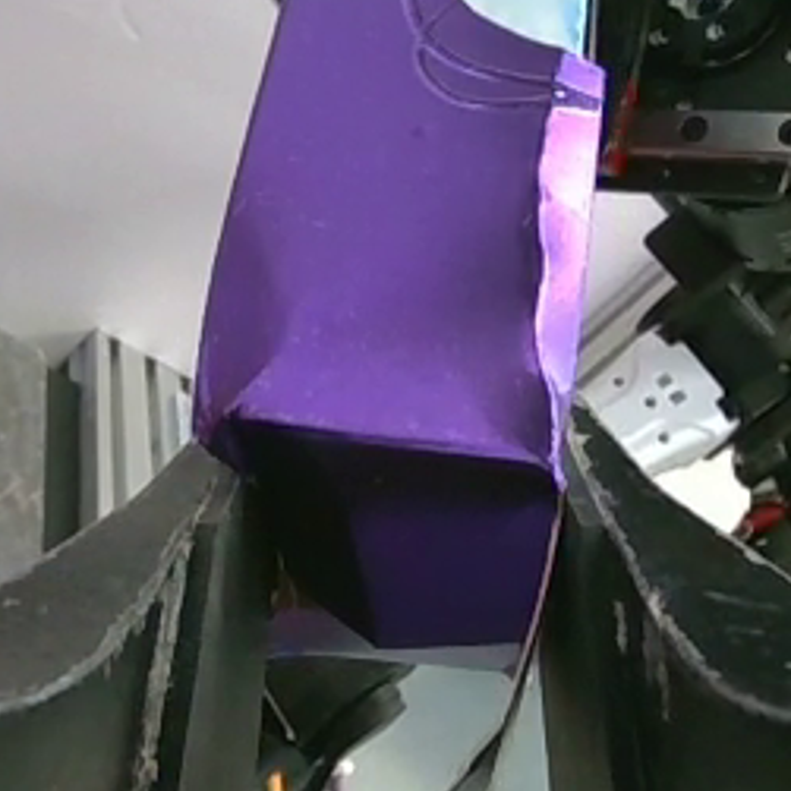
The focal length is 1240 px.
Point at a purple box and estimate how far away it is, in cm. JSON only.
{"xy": [404, 253], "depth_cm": 13.1}
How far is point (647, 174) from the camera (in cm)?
26.2
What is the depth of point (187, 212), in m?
0.777
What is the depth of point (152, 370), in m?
0.831
